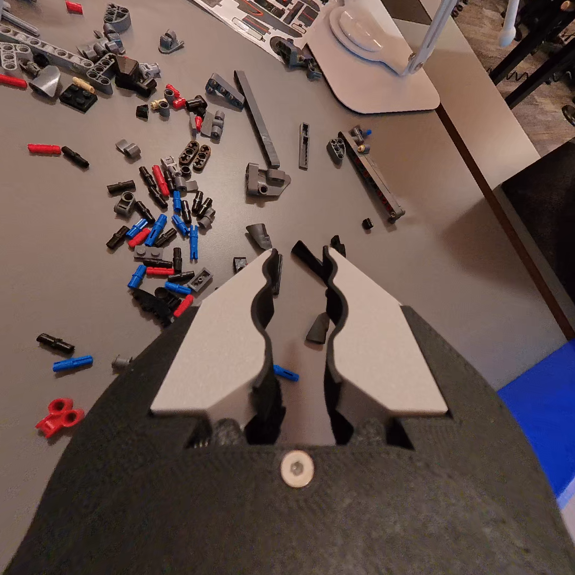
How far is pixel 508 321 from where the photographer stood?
0.26 metres

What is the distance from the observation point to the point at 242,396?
69 mm

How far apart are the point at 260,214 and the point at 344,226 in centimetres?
7.5

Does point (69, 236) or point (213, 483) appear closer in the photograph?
point (213, 483)

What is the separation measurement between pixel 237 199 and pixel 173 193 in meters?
0.04

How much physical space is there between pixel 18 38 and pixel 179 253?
183 mm

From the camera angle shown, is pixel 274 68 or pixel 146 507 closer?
pixel 146 507

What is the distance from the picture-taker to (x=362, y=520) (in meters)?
0.04

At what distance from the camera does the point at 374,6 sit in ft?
1.17

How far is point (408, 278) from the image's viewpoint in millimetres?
243

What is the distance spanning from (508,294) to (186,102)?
0.35 metres

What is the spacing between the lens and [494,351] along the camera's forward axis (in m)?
0.25

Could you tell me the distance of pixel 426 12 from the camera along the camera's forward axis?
414 mm

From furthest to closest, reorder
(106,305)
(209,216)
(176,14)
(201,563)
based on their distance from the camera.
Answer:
(176,14) > (209,216) > (106,305) > (201,563)

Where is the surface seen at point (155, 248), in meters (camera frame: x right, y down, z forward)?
(-0.084, -0.026, 0.181)

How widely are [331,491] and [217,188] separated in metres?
0.21

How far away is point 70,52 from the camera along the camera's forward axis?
0.678ft

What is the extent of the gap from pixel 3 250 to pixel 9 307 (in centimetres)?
3.3

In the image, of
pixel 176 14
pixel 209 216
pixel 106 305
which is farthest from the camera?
pixel 176 14

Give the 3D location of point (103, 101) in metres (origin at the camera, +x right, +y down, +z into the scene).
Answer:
(-0.134, -0.137, 0.203)

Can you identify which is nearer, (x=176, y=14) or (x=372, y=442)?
(x=372, y=442)

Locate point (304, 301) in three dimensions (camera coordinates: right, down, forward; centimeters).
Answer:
(1.3, 1.0, 20.6)

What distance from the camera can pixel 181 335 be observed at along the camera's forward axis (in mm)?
84
